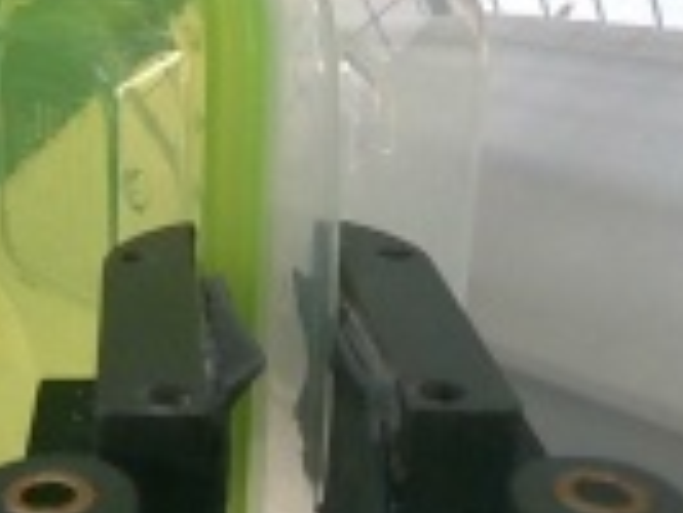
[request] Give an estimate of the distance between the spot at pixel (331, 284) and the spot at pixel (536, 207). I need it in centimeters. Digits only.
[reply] 30.6
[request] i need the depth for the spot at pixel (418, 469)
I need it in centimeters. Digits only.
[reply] 7.5
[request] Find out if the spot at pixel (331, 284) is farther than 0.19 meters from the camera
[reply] no
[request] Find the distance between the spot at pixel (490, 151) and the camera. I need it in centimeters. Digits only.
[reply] 42.8
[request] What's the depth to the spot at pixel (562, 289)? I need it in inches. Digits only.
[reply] 14.6
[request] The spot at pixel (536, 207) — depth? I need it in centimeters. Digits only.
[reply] 39.9
